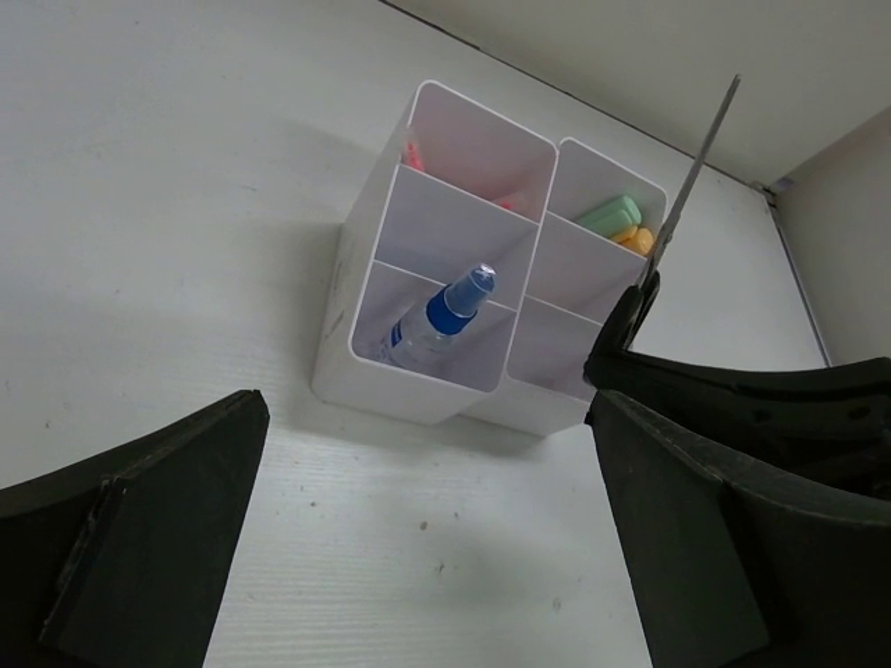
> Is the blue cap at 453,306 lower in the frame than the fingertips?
No.
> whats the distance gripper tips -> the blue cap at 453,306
12.4 cm, roughly.
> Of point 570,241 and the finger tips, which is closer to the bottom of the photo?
The finger tips are nearer the bottom of the photo than point 570,241.
